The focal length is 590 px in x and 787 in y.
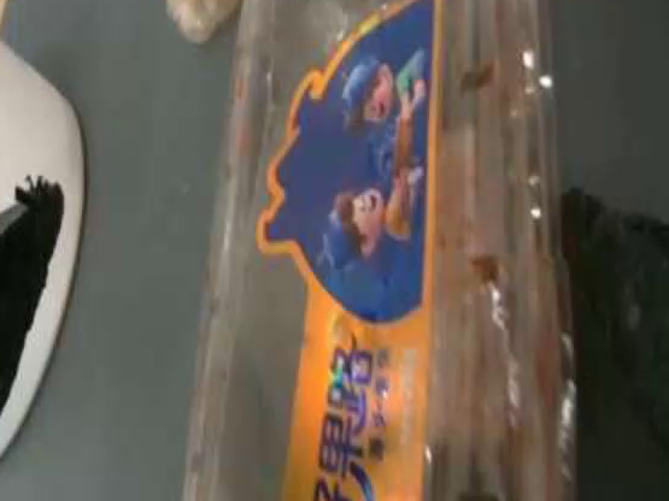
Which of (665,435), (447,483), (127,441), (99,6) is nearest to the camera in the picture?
(665,435)

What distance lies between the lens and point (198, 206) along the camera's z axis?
253 mm

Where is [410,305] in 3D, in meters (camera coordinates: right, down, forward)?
(0.016, 0.009, 0.134)

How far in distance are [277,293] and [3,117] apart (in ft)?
0.628

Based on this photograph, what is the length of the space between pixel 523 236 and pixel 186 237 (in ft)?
0.540

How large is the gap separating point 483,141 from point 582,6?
57 millimetres

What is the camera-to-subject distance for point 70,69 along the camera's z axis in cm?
37.1

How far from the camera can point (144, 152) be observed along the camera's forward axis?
28.8 cm

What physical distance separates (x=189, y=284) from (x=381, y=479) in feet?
0.454

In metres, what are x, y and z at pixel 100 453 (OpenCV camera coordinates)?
(-0.107, 0.070, 0.260)

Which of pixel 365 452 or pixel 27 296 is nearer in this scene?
pixel 27 296

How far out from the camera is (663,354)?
3.94 inches

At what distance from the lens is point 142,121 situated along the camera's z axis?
0.971ft

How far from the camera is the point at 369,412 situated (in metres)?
0.135

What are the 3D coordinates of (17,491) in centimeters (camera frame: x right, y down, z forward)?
(-16.9, 9.7, 29.8)

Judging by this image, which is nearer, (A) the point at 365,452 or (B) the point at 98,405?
(A) the point at 365,452

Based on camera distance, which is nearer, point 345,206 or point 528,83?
point 528,83

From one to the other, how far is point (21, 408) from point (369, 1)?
0.244m

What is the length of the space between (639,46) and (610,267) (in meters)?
0.066

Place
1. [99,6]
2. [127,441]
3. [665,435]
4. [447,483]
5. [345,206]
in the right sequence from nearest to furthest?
[665,435], [447,483], [345,206], [127,441], [99,6]

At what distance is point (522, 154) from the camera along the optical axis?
12.7 cm

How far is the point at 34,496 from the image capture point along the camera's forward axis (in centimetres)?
28.7

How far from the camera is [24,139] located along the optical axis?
0.912 feet
